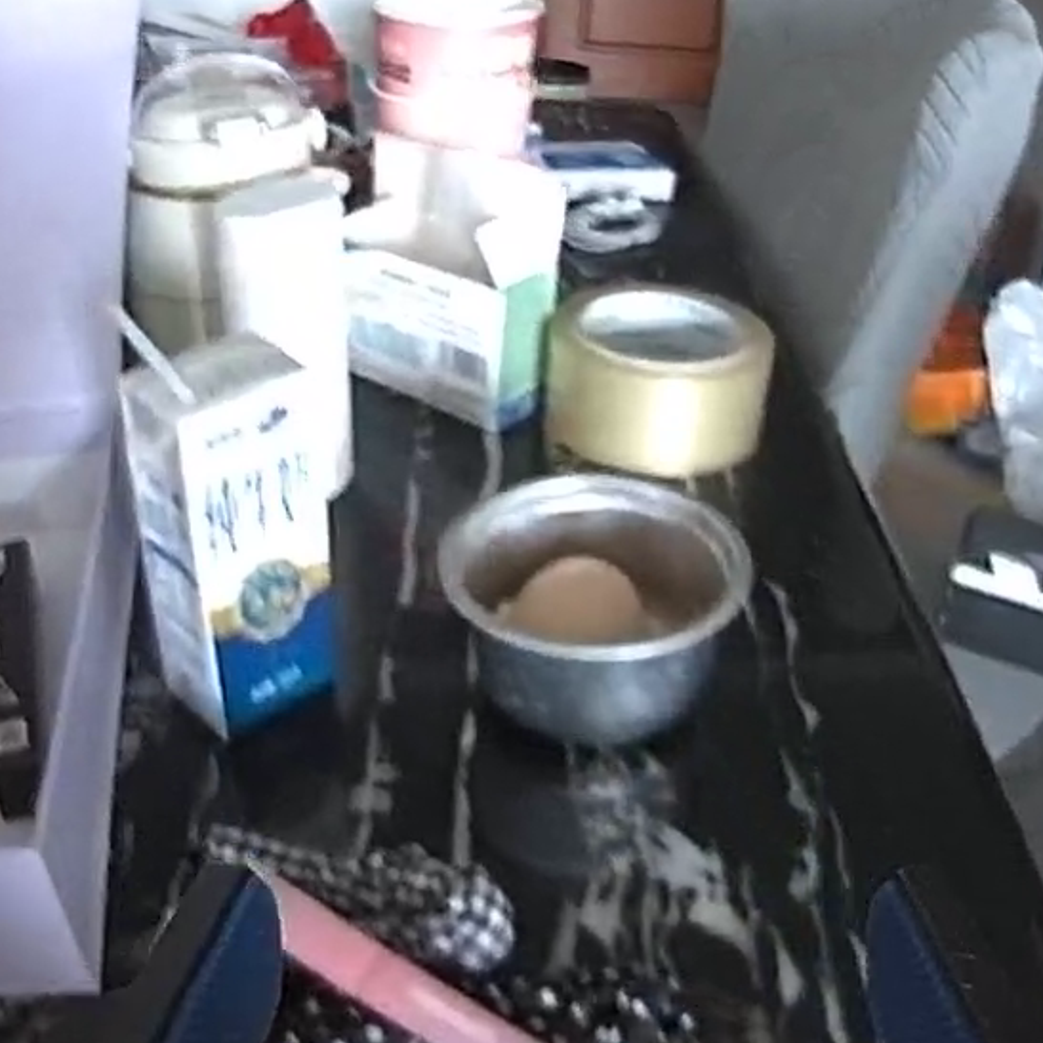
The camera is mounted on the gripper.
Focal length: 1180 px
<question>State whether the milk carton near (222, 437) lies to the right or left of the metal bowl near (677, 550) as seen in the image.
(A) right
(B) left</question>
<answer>B</answer>
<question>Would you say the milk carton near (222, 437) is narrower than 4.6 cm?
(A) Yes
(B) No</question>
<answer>B</answer>
